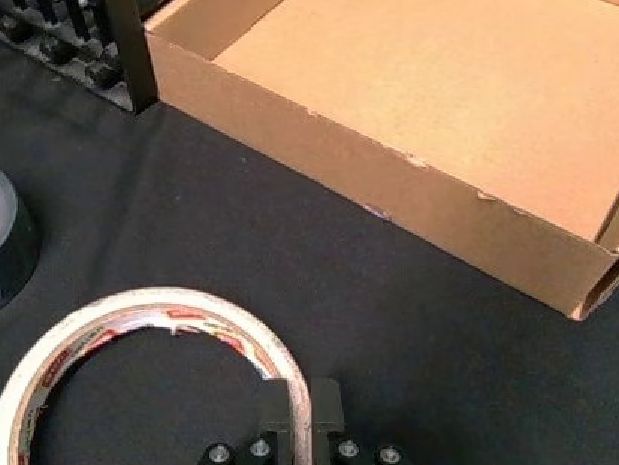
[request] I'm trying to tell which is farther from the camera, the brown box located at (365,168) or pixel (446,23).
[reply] Pixel (446,23).
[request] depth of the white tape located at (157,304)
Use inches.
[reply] 7.6 in.
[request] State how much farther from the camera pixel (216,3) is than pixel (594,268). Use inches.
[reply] 3.2 in.
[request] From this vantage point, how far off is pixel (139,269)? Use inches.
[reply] 8.5 in.
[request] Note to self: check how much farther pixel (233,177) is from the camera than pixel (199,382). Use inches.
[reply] 2.0 in.
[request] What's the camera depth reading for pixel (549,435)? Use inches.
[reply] 7.2 in.
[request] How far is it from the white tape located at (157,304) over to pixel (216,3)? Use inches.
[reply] 5.8 in.
